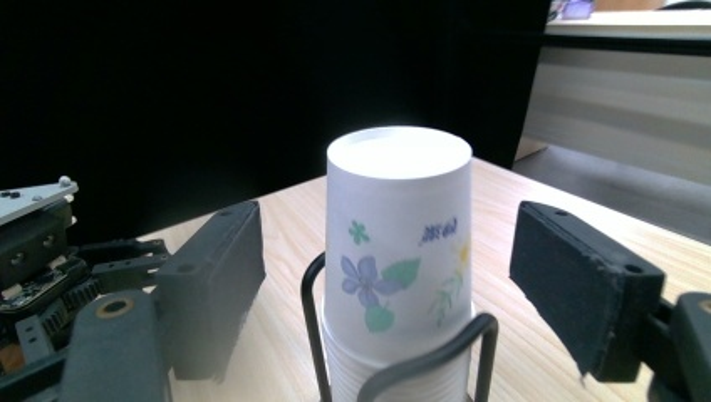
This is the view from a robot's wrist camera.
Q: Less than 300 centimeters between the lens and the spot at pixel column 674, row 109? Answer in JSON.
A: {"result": true}
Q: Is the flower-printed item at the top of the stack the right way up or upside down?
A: It is upside down, with its closed base facing up.
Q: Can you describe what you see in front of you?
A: A stack of white paper cups printed with flowers and leaves sits in a dark wire holder on a light wooden table. Your dark gripper fingers are on either side of the stack. Behind it is a black area, with a pale piece of furniture at the upper right.
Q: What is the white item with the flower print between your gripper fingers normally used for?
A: Holding drinks
